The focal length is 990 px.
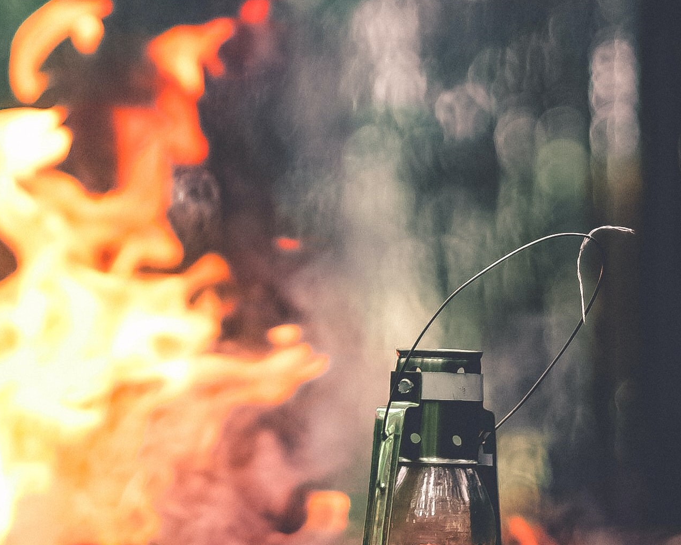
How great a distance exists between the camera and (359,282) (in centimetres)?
501

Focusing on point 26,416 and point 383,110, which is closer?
point 26,416

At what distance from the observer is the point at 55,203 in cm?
471

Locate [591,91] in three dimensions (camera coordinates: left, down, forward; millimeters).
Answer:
(-1254, -916, 5132)

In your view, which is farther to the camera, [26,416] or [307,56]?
[307,56]

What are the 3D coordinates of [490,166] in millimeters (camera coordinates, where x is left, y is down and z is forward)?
(-753, -541, 5122)

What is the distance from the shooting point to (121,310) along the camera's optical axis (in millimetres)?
4624

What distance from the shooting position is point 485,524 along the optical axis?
219cm

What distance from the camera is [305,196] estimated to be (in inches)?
198

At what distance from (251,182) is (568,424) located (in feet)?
6.46

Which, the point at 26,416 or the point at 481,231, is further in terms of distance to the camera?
the point at 481,231

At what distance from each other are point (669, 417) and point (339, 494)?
1.62 m

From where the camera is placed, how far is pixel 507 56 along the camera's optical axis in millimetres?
5126

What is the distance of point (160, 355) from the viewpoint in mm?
4661

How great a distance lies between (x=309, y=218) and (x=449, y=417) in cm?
294

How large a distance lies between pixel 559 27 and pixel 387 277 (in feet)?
5.08

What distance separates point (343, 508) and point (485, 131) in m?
2.01

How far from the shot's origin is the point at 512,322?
199 inches

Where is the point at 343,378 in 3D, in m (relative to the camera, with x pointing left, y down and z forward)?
(-0.01, 0.52, 4.93)

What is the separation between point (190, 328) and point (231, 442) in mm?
591

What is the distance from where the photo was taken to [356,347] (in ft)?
16.3
